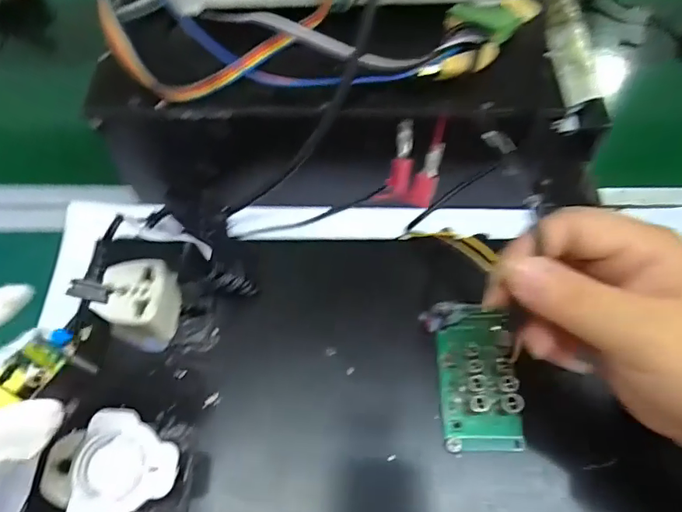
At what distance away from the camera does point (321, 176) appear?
0.37 metres

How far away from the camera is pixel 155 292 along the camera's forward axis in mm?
263

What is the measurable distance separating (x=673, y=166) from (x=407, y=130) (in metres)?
0.65

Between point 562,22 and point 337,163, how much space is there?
9.19 inches

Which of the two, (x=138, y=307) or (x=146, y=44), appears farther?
(x=146, y=44)

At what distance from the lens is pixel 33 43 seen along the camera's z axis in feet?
1.79

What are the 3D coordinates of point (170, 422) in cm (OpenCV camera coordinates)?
(-9.1, 8.9, 26.3)

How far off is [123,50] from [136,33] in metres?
0.07

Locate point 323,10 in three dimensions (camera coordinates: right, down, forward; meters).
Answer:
(-0.011, -0.152, 0.306)

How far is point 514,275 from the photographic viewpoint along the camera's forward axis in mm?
192

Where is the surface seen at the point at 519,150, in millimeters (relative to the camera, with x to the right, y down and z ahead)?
(116, -68, 318)

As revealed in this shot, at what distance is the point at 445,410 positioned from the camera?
0.869 ft

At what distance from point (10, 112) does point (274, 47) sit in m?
0.45

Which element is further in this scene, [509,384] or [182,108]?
[182,108]

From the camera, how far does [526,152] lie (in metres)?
0.32

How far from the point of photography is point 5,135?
59.4 cm

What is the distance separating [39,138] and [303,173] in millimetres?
435

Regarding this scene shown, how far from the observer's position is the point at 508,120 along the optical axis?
30.4 centimetres

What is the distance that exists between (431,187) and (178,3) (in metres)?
0.20

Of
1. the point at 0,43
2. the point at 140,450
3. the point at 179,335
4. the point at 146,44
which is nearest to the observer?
the point at 140,450

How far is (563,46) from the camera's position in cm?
40.5

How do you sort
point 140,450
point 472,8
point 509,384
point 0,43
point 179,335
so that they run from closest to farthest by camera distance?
point 140,450, point 509,384, point 179,335, point 472,8, point 0,43

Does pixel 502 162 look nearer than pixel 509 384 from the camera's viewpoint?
No
